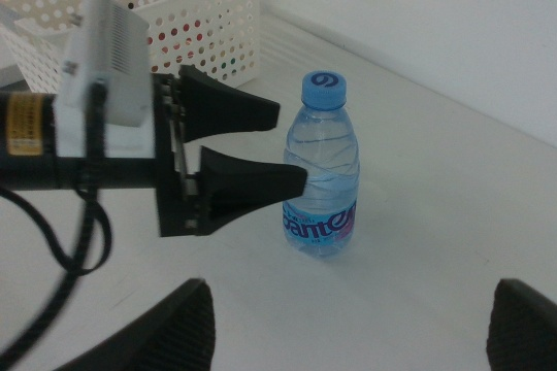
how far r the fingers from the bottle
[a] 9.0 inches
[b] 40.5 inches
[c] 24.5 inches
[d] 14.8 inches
a
